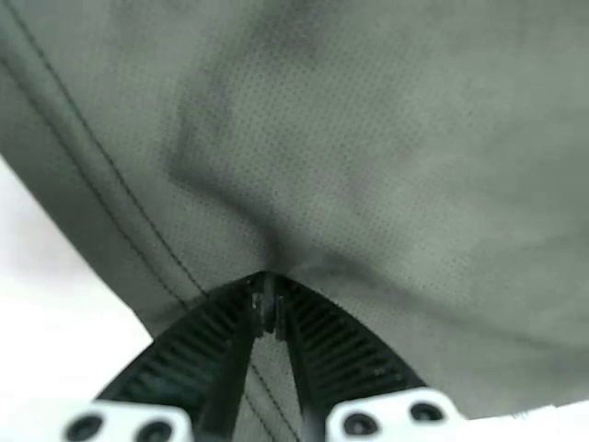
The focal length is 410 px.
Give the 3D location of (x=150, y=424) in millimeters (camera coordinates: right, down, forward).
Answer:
(-24, 33, 69)

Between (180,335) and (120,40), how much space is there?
0.238 ft

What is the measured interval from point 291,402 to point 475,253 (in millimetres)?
78

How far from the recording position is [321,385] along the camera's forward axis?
0.083 meters

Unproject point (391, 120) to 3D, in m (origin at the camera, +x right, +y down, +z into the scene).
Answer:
(0.026, -0.027, 0.111)

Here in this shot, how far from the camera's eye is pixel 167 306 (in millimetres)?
126

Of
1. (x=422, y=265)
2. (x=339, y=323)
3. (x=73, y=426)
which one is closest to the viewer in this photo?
(x=73, y=426)

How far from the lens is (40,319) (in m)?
0.128

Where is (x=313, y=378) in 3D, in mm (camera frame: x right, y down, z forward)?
(4, 32, 85)

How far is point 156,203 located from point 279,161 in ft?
0.119

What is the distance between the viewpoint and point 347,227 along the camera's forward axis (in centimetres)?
11.7

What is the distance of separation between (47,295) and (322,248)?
8.3 cm

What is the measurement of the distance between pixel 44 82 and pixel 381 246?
9.8 cm

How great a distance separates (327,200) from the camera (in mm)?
115

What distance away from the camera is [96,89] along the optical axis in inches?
4.13

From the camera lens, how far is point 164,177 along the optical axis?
11.3cm

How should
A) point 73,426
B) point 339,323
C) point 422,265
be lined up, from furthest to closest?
1. point 422,265
2. point 339,323
3. point 73,426

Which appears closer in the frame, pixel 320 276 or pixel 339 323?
pixel 339 323

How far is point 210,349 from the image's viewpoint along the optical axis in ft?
0.300

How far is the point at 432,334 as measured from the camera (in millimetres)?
143

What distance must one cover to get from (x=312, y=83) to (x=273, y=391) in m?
0.098
